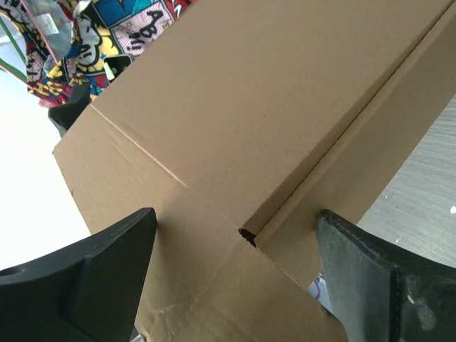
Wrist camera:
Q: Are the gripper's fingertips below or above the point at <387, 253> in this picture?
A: Above
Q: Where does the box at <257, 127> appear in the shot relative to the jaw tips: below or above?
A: Above
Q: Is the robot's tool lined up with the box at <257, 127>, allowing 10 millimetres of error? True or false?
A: False
